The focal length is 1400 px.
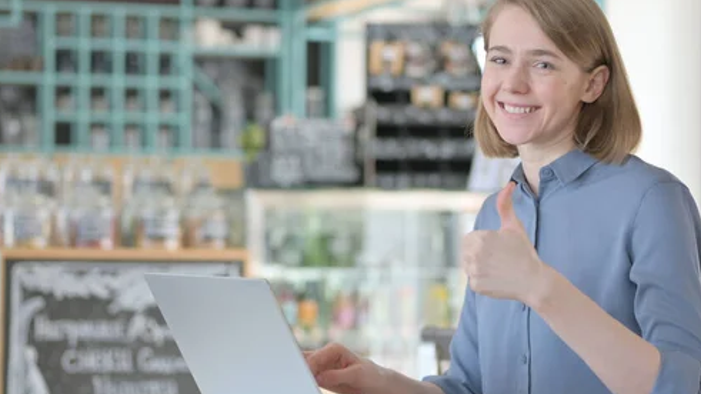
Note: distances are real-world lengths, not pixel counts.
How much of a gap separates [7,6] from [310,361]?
10125mm

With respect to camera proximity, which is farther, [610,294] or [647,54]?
[647,54]

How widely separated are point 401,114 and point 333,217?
0.76m

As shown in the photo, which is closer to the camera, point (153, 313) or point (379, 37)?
point (153, 313)

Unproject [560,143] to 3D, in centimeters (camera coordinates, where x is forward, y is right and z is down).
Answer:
(190, 29, -7)

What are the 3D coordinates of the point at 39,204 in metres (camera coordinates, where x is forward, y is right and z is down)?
(5.48, -1.22, 0.03)

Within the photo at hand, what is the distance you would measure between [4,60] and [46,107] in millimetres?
501

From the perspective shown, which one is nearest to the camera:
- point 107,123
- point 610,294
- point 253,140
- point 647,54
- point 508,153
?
point 610,294

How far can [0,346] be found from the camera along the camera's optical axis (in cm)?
511

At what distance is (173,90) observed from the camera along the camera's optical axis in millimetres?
11867

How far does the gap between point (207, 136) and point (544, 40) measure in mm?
10066

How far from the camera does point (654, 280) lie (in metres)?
1.68

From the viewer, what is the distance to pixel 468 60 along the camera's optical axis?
20.8ft

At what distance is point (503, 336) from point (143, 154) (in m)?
9.81

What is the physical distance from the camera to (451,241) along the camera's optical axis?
582 centimetres

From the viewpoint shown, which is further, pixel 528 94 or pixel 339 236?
pixel 339 236

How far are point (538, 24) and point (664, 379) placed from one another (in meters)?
0.50

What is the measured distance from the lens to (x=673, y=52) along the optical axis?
6.29m

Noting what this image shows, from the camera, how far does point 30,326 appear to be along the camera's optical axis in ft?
16.9

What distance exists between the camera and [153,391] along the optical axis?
522cm

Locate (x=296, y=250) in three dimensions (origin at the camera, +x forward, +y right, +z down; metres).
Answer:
(5.76, -0.22, 0.22)

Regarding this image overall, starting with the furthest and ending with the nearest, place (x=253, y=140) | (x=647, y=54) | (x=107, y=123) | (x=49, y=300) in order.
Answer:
(x=107, y=123) > (x=253, y=140) > (x=647, y=54) > (x=49, y=300)

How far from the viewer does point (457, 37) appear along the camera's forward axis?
6.38 meters
